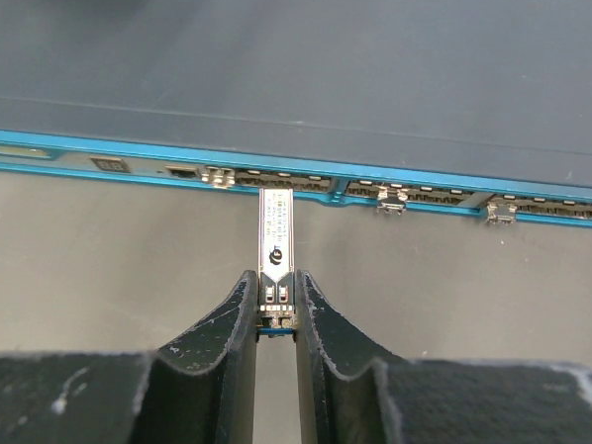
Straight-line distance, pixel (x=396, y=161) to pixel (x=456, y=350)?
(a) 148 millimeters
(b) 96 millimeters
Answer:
(b)
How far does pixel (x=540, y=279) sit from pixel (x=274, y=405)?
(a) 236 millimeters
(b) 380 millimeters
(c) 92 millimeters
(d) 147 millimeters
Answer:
(d)
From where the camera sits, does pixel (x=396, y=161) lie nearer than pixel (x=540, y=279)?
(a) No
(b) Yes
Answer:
(b)
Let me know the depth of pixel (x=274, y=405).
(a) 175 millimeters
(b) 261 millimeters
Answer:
(a)
